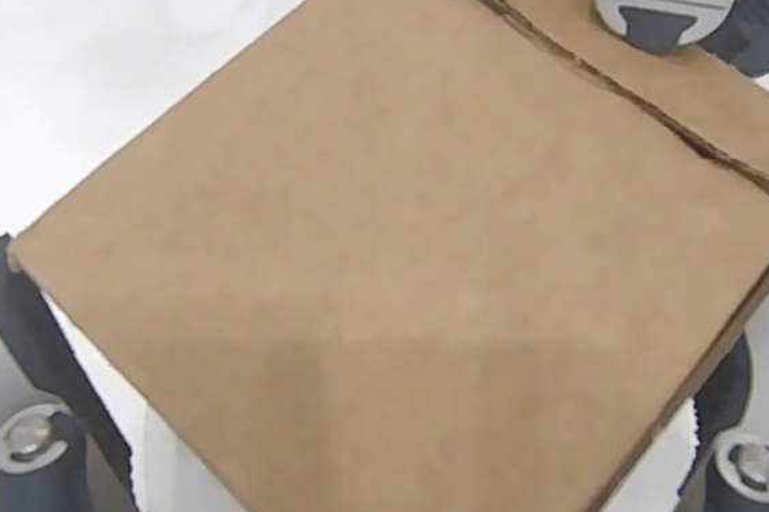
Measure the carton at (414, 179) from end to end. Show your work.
Actual size ~ 8.4 cm
Endpoints: (271, 27), (655, 436)
Apparent size = sqrt((655 - 271)**2 + (436 - 27)**2) = 561 px
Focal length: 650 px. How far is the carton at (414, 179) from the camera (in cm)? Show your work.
Distance = focal length * actual size / apparent size = 650 * 8.4 / 561 = 9.7 cm
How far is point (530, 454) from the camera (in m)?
0.08
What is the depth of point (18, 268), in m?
0.09
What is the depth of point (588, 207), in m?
0.09
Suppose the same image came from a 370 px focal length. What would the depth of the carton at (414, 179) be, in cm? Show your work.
Distance = focal length * actual size / apparent size = 370 * 8.4 / 561 = 5.5 cm
